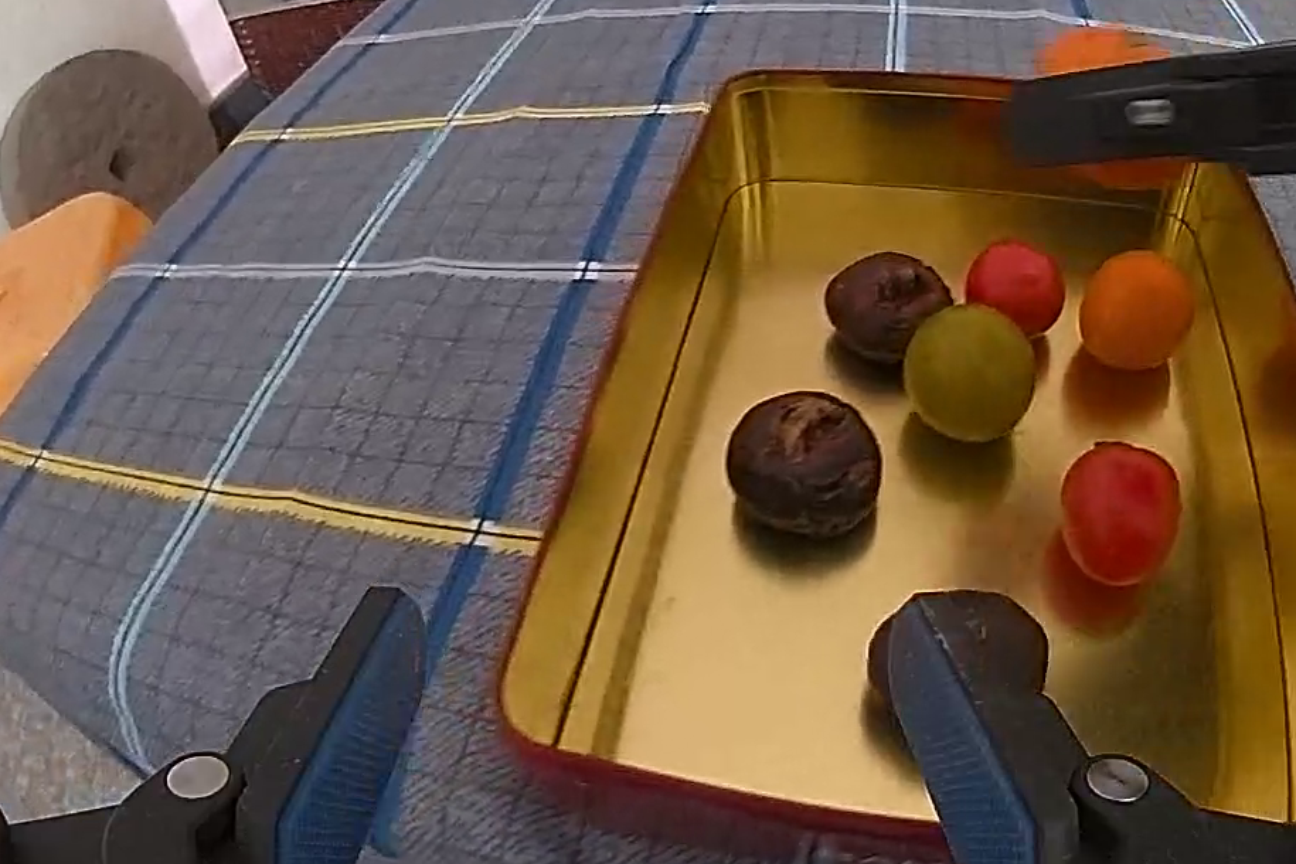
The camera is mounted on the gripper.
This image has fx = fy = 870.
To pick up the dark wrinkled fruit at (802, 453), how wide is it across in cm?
3.8
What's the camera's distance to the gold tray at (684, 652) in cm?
20.4
